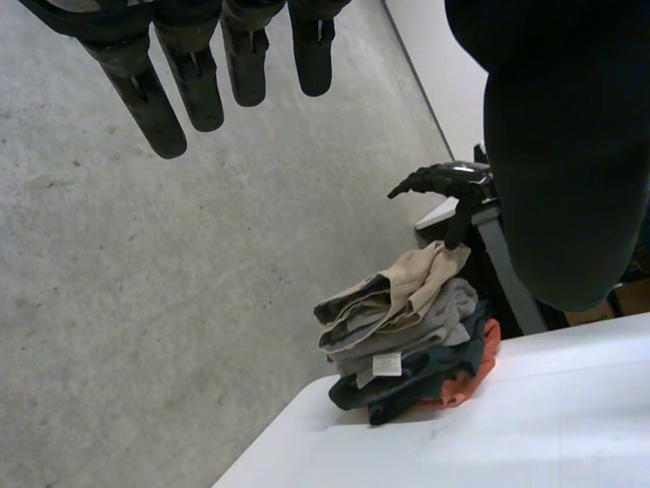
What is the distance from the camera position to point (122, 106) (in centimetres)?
78.5

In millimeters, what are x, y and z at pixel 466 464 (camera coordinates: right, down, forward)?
(160, 247, 450)

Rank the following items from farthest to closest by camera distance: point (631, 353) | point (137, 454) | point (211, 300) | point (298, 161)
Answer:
point (298, 161) > point (211, 300) > point (137, 454) > point (631, 353)

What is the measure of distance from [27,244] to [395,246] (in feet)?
3.937

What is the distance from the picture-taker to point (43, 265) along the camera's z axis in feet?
1.922

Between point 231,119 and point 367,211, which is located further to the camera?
point 367,211

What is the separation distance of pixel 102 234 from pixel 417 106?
216.3 cm

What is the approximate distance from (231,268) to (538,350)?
1.980 ft

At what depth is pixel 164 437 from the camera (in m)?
0.640

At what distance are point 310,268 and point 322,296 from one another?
0.268ft

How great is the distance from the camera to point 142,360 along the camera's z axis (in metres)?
0.654

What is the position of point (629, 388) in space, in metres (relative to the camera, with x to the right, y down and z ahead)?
(0.346, 0.161, 0.451)

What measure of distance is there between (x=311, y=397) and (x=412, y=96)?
208.4cm

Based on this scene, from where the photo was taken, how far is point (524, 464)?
0.415 meters

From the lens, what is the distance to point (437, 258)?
598 mm

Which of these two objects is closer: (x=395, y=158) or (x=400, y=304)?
(x=400, y=304)

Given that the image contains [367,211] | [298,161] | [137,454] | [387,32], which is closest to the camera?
[137,454]

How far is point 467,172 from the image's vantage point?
57.4 centimetres

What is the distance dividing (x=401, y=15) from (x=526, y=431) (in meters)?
2.521

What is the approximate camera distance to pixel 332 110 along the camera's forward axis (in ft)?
4.928

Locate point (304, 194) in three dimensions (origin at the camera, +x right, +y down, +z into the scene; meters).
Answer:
(-0.064, -0.155, 1.176)

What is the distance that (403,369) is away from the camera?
0.562 meters

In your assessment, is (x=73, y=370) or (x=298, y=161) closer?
(x=73, y=370)
